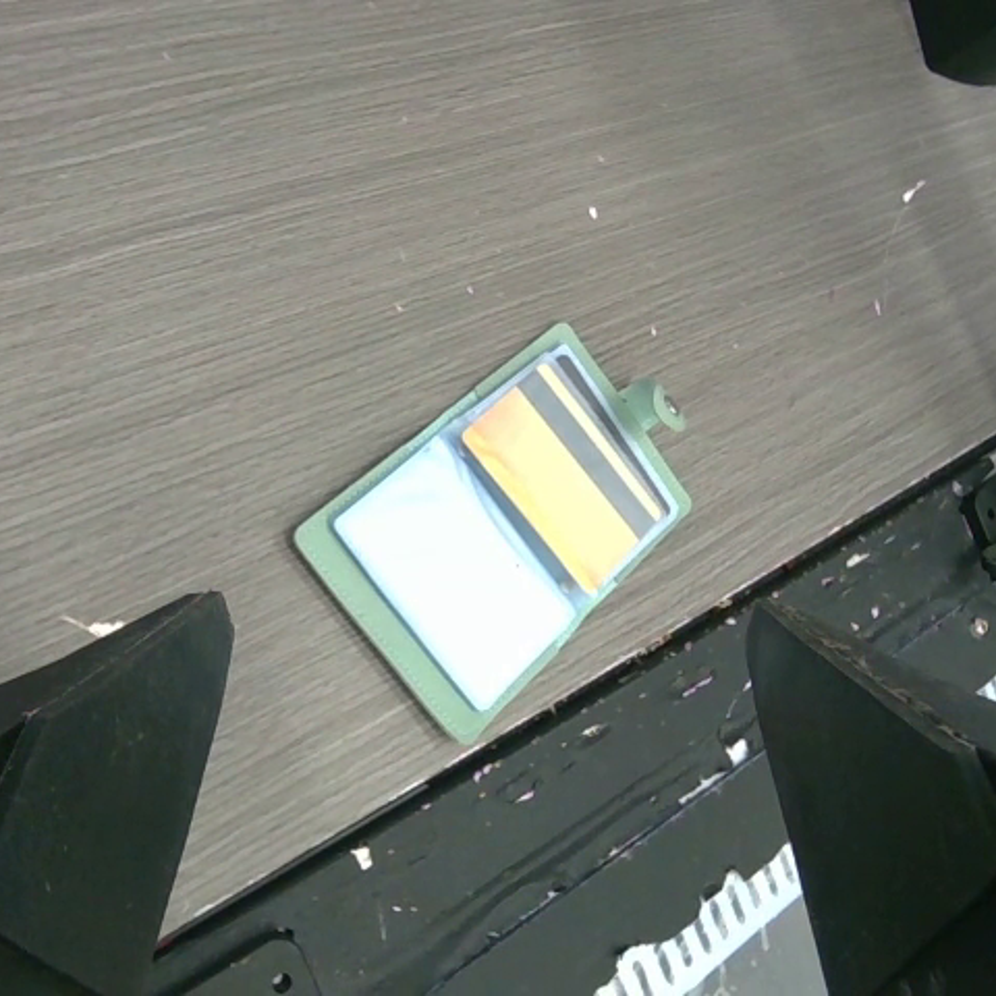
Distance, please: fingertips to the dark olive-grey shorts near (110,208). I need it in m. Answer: no dark olive-grey shorts in this image
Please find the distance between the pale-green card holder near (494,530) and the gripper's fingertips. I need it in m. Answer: ~0.211 metres
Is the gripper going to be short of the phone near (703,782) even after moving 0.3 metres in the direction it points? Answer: phone not found
